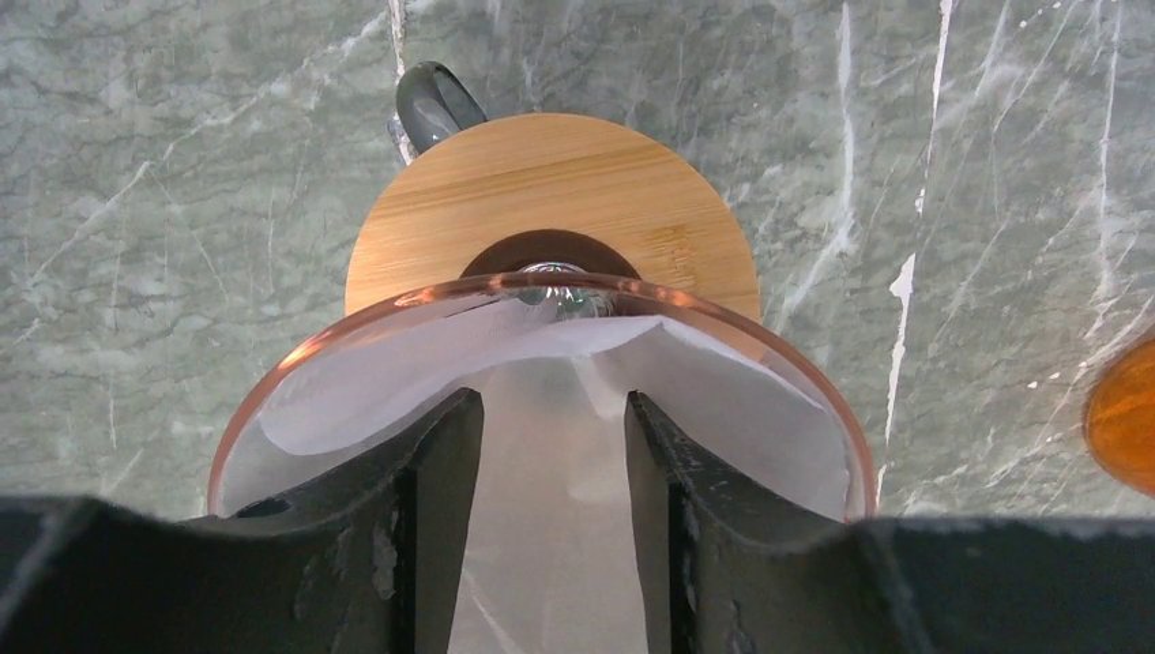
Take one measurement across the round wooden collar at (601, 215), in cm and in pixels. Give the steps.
Actual span ≈ 9.9 cm
Edges: (369, 212), (734, 218)
Span in pixels = √((734 − 369)² + (218 − 212)²) = 365 px
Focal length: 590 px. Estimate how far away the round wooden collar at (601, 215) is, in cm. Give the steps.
Distance from the camera = focal length × actual span / span in pixels = 590 × 9.9 / 365 = 16.0 cm
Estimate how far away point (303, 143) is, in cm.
25.6
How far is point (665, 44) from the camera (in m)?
0.240
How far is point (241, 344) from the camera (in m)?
0.292
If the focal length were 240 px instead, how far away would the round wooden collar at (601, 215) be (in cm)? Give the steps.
Distance from the camera = focal length × actual span / span in pixels = 240 × 9.9 / 365 = 6.5 cm
